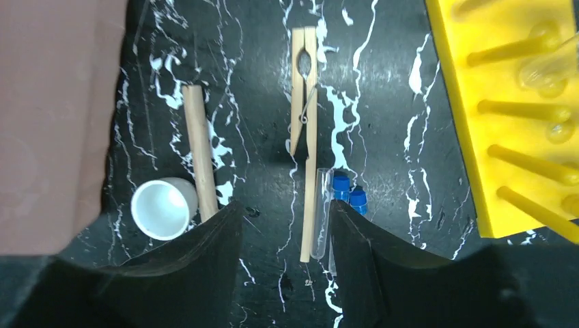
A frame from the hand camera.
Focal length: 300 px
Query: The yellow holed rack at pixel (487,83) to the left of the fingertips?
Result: Nope
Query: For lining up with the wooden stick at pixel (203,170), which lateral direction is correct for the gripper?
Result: Left
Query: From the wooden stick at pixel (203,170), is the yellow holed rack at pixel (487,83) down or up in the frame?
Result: Up
